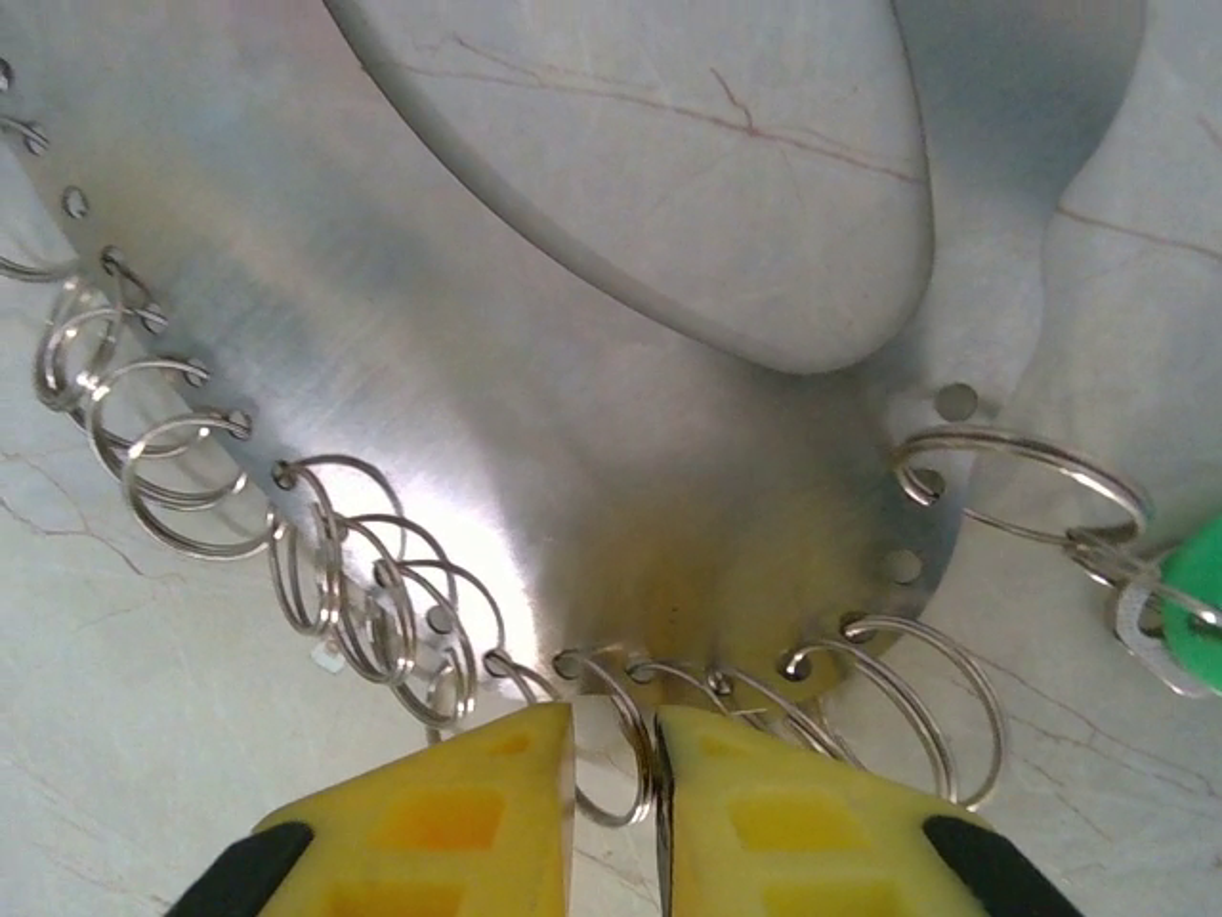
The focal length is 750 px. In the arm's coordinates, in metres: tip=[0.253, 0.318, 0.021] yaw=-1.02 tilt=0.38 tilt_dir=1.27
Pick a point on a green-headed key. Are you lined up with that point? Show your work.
Green-headed key: at (1194, 612)
Spot straight below the gripper: (629, 711)
Error right in the image ~ 0.061 m
Error up in the image ~ 0.021 m
Image right, in the arm's axes = (cos(yaw), sin(yaw)) = (cos(-1.02), sin(-1.02)) = (0.523, -0.852)
Image up, in the arm's axes = (-sin(yaw), cos(yaw)) = (0.852, 0.523)
Move = error right * image right + error up * image up = 0.061 * (0.523, -0.852) + 0.021 * (0.852, 0.523) = (0.050, -0.041) m
Target = tip + move = (0.253, 0.318) + (0.050, -0.041) = (0.303, 0.277) m
Length of the move = sqrt(0.050**2 + (-0.041)**2) = 0.065 m
Lined up (within 0.02 m)? 0.065 >= 0.02, so no
